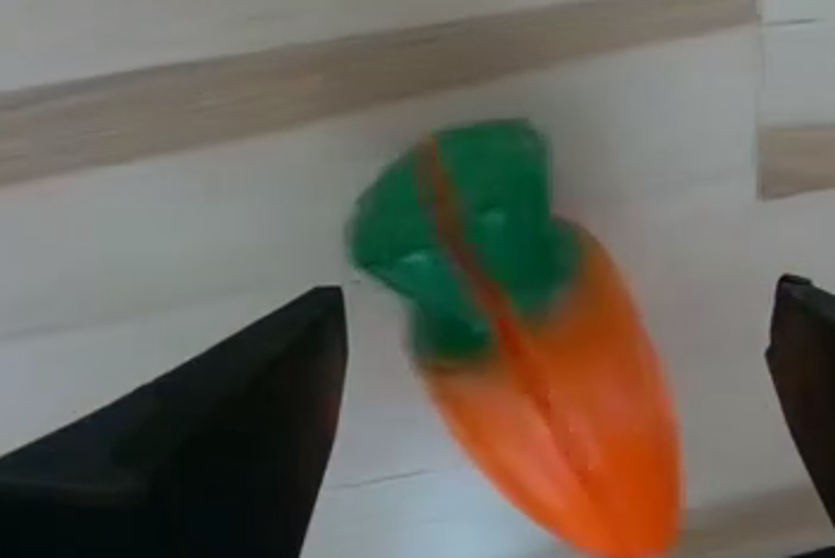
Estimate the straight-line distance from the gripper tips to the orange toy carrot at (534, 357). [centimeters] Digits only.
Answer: 0.8
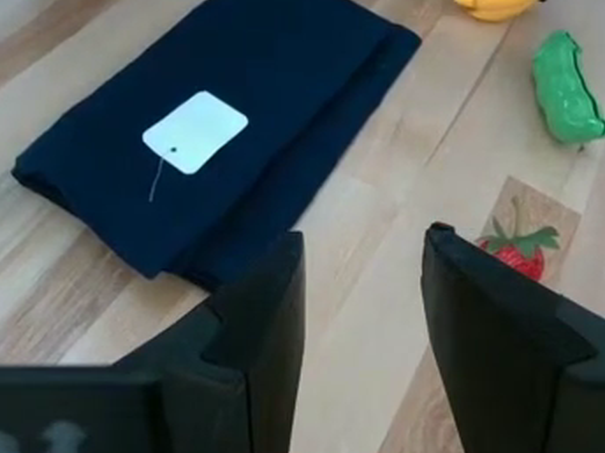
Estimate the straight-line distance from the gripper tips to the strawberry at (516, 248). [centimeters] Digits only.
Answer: 18.5
